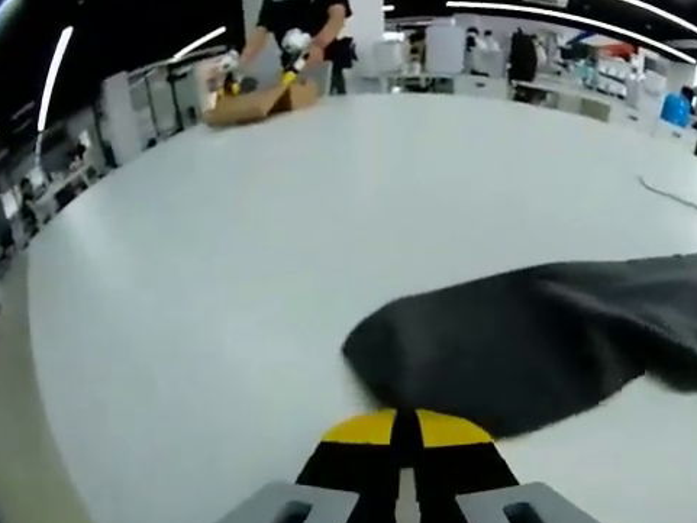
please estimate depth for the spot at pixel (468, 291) 175mm.
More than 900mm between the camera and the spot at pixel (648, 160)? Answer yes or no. No.
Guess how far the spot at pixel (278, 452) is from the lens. 125mm.
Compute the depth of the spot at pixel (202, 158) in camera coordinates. 644mm.
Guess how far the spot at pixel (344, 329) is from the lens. 181mm.
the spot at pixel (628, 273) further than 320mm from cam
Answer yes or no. No.
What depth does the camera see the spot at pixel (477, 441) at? 79mm.
